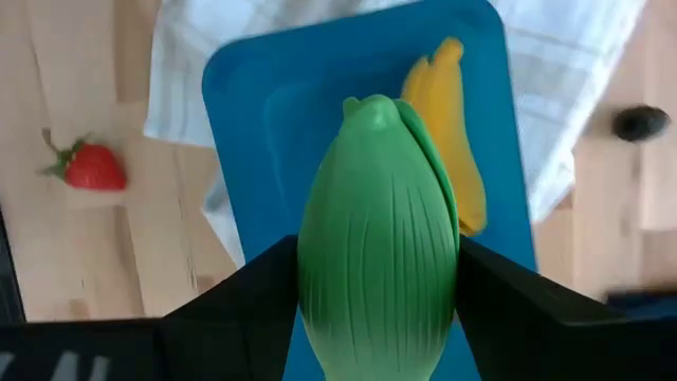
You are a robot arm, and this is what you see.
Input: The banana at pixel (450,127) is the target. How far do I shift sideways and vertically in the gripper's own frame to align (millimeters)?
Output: The in-plane displacement from the gripper axis to the banana at pixel (450,127) amounts to 42 millimeters to the right and 26 millimeters up.
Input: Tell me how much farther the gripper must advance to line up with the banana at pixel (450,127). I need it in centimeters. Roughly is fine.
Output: The banana at pixel (450,127) is 8 centimeters ahead.
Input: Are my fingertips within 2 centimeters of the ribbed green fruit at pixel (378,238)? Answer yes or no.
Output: No.
